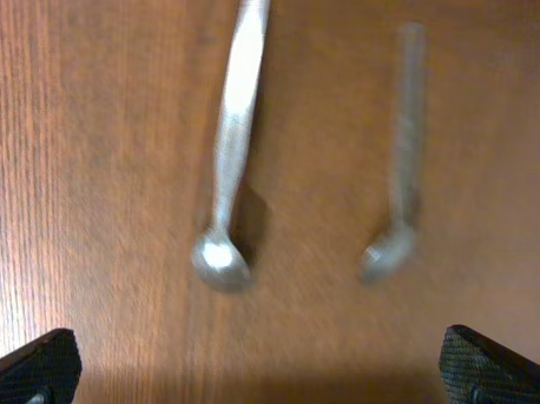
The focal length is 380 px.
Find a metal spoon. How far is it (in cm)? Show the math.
Location: (388, 251)
Endpoints: (384, 275), (424, 28)
Apparent size = √((424 - 384)² + (275 - 28)²) = 250 px
Real size ≈ 12.5 cm
Depth = focal length · real size / apparent size = 380 · 12.5 / 250 = 19.0 cm
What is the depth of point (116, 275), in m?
0.18
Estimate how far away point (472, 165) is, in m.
0.20
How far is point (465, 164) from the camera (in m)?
0.20
